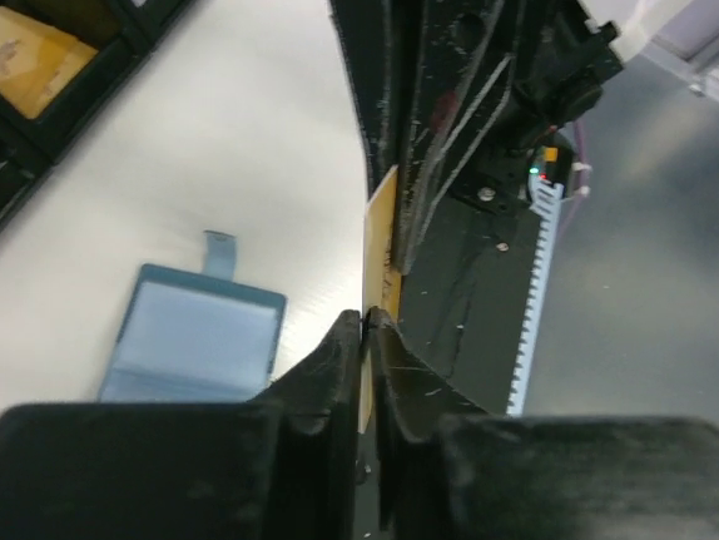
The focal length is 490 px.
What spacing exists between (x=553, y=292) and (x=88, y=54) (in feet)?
1.427

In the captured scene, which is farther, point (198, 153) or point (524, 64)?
point (198, 153)

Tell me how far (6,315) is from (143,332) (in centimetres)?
8.0

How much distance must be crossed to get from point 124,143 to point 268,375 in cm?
20.4

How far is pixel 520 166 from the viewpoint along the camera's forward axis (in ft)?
1.556

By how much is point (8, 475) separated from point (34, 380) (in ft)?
1.049

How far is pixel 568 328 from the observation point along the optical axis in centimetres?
44.0

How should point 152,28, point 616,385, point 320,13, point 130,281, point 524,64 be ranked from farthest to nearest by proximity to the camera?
point 320,13 > point 616,385 > point 152,28 > point 130,281 > point 524,64

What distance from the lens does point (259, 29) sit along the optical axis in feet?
1.448

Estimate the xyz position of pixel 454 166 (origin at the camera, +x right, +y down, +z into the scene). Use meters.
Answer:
(0.034, -0.038, 0.176)

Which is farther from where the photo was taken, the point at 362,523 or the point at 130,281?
the point at 130,281

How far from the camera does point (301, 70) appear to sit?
441 mm

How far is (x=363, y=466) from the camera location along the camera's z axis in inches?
3.77

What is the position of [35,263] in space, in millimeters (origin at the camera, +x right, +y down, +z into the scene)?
(-211, -4, 317)

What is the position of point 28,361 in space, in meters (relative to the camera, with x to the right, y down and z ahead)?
(-0.202, 0.056, 0.298)

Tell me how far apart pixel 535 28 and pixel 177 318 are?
0.904 feet

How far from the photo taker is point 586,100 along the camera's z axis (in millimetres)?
376

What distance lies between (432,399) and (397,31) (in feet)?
0.305

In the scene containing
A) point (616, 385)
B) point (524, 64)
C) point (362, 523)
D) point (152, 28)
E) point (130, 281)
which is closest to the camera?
point (362, 523)

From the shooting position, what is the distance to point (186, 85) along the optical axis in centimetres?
39.7

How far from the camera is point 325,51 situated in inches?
18.03

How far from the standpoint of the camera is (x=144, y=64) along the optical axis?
374 millimetres

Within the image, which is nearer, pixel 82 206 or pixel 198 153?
pixel 82 206
